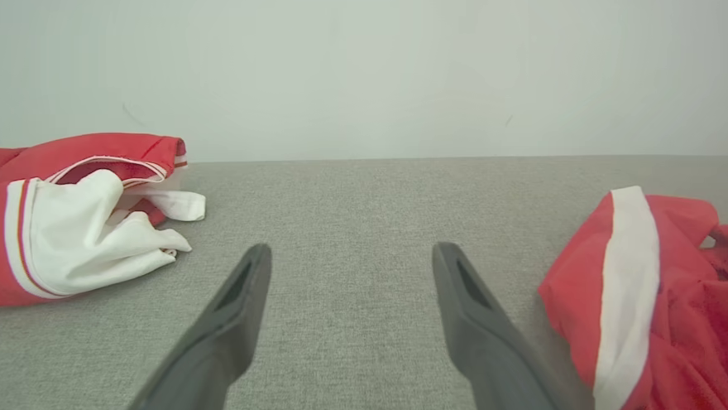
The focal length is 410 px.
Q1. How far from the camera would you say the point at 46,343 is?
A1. Somewhere near 23.1 centimetres.

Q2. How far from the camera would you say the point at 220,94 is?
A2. Somewhere near 62.2 centimetres.

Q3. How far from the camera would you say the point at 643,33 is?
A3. Somewhere near 61.9 centimetres.

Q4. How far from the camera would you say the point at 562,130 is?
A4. Somewhere near 67.5 centimetres.

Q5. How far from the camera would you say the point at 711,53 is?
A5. Somewhere near 63.5 centimetres.

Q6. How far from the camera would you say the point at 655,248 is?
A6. Somewhere near 23.3 centimetres.

